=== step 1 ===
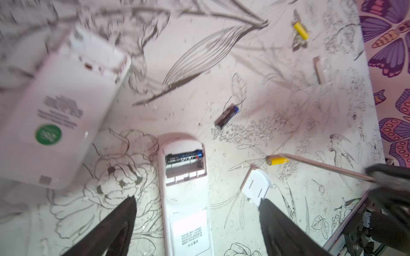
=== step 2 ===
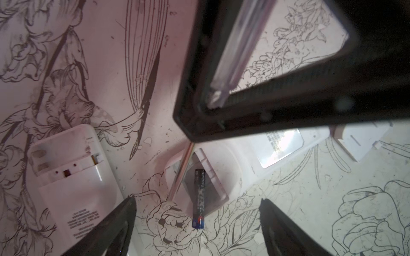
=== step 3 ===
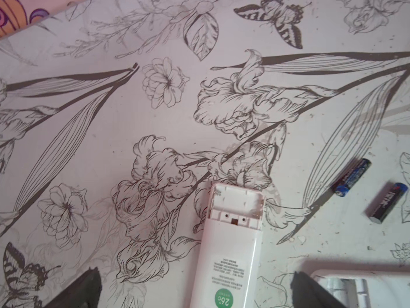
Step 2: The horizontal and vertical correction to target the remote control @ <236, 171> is 35 millimetres to the right and 0 millimetres up.
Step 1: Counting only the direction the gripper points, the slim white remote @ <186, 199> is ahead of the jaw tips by 47 millimetres.
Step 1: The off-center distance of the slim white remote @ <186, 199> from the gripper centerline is 10 millimetres to the left.
